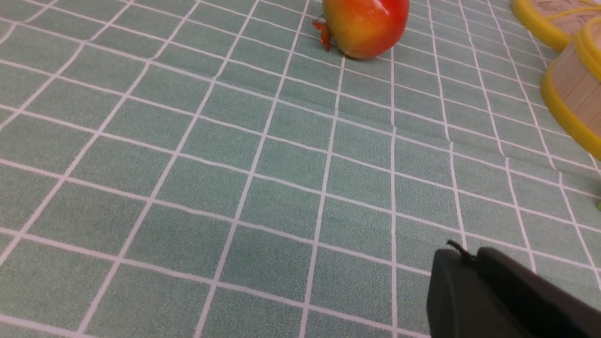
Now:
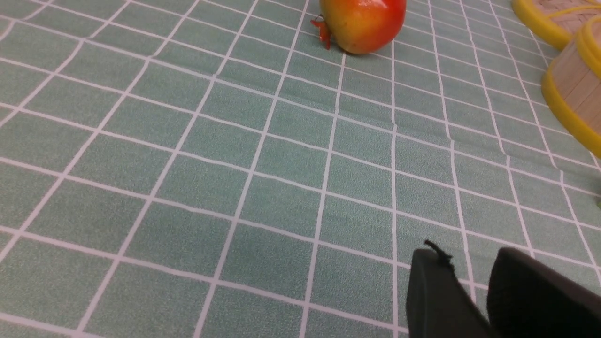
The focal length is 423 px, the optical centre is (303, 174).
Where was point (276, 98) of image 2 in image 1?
[276, 100]
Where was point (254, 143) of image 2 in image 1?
[254, 145]
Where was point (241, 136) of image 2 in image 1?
[241, 138]
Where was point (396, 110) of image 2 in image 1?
[396, 111]
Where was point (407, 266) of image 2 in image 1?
[407, 268]
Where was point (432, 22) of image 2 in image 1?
[431, 24]
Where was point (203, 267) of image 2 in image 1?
[203, 269]
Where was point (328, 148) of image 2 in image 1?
[328, 149]
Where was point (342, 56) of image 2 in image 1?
[342, 58]
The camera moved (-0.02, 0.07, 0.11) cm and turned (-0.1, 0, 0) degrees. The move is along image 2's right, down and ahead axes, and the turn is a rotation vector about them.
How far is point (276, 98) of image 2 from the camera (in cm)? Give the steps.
Same point in image 1: (276, 100)
Lens distortion: small
With the camera's turn undone = (276, 100) rotated by (0.1, 0, 0) degrees = (276, 99)
Parallax in y = 99 - 98 = 1 px, too small to triangulate
Estimated depth ~ 31.9 cm
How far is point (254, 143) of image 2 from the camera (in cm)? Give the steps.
Same point in image 1: (254, 145)
Lens distortion: small
With the camera's turn undone = (254, 145) rotated by (0.1, 0, 0) degrees = (254, 144)
Parallax in y = 144 - 143 = 1 px, too small to triangulate
Estimated depth ~ 28.0 cm
